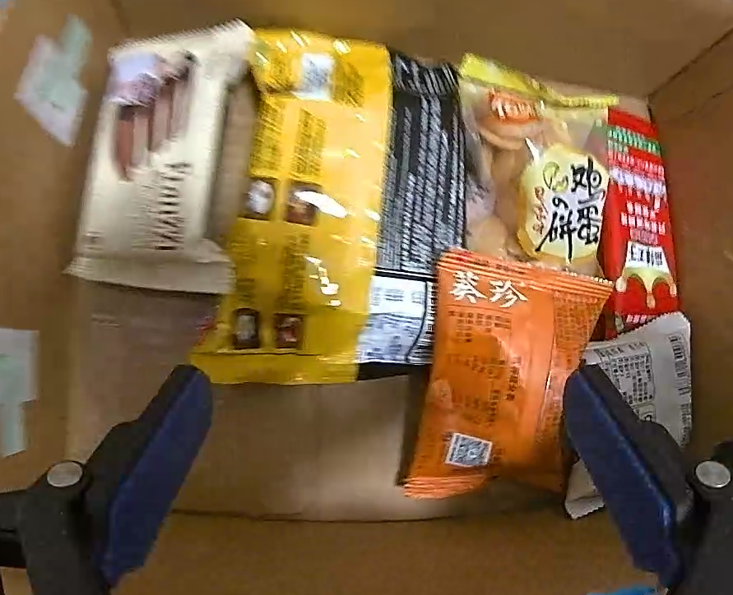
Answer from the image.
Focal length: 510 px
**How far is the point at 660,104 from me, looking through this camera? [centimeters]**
The point at 660,104 sits about 25.9 cm away.

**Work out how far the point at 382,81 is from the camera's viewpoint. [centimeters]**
I'd say 20.8 cm.

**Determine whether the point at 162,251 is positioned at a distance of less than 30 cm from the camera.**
yes

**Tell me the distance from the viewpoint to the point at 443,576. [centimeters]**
I'd estimate 16.0 cm.

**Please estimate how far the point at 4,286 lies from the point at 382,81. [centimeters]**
~17.6 cm

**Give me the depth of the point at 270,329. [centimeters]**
19.9 cm, roughly.

